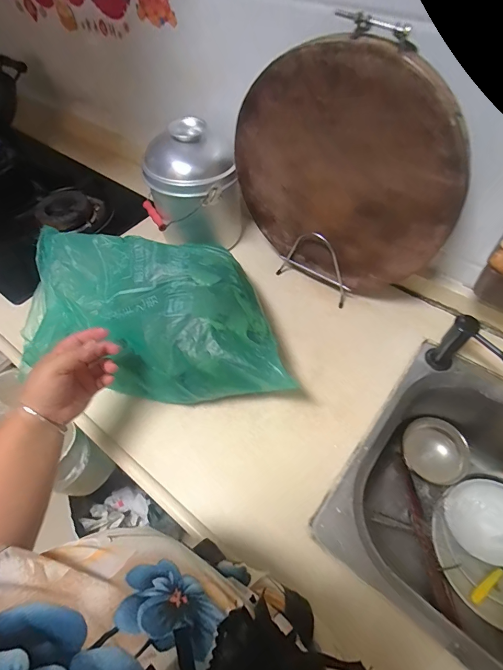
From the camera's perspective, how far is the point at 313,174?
0.57 m

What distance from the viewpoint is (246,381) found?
51.3 cm

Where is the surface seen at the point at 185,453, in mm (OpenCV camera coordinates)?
(-101, 182, 553)

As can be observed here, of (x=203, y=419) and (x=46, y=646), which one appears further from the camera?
(x=203, y=419)

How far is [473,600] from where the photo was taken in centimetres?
55.7

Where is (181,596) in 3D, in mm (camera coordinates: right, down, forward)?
(-47, 174, 240)

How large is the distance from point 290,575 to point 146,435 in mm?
289

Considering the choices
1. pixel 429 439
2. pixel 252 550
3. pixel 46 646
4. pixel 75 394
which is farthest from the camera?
pixel 429 439

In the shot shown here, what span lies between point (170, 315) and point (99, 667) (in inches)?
15.60

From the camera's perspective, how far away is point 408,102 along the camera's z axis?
1.390ft

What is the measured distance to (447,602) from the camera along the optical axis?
573 millimetres

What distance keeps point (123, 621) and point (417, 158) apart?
1.785ft

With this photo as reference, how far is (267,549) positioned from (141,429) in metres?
0.26

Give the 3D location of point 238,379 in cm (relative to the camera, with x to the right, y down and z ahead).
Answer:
(-1.9, 6.4, 51.2)

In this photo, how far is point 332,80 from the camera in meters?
0.45

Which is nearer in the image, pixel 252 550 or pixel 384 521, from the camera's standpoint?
pixel 252 550

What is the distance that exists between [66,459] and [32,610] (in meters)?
0.56

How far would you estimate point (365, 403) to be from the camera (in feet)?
1.95

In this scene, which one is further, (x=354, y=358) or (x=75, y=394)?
(x=354, y=358)

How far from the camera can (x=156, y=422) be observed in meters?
0.58

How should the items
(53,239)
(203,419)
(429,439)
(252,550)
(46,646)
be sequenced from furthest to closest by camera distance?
(429,439), (53,239), (203,419), (252,550), (46,646)

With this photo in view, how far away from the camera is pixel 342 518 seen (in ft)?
1.62

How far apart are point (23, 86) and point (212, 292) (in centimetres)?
119.2
